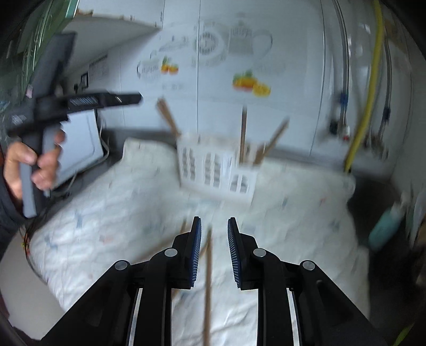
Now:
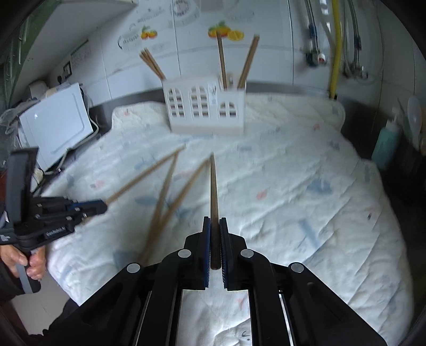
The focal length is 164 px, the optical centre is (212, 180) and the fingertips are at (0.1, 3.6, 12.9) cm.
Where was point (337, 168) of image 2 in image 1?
[329, 258]
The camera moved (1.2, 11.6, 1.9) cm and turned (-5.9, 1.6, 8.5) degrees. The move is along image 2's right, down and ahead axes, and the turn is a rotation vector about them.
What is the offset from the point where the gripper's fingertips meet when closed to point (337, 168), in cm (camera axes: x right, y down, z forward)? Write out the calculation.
Match in image 1: (329, 258)
Lens distortion: too large to triangulate
Estimated depth ≈ 23.9 cm
Right of the camera ≈ 23.2 cm
Down from the camera ≈ -2.3 cm
Offset = (right, down, depth) - fingertips = (23.2, -2.3, 23.9) - (0.1, 3.6, 12.9) = (23.1, -5.9, 11.0) cm
Is that point where the fingertips would close? no
